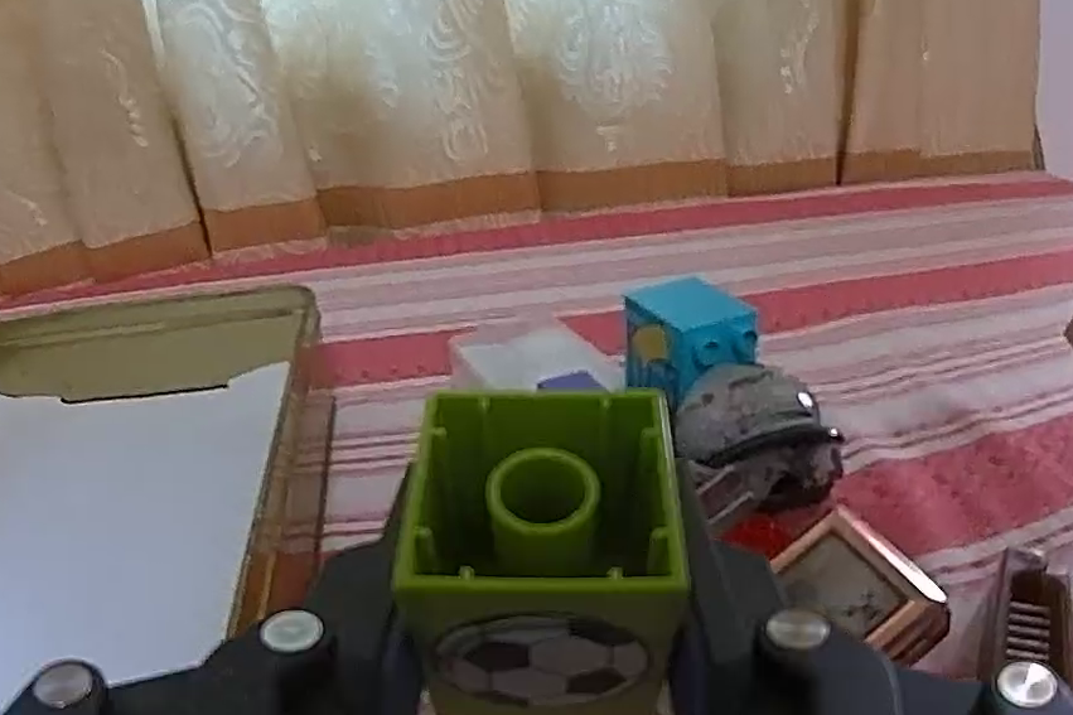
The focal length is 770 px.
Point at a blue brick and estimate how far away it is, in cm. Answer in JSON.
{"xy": [689, 324], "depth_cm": 24.4}
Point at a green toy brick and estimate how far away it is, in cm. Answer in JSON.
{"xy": [541, 587], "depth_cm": 7.8}
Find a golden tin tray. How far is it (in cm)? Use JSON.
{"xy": [226, 324], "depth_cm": 32.8}
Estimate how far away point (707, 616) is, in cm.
8.0
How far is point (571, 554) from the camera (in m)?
0.088
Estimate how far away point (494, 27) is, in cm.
50.7
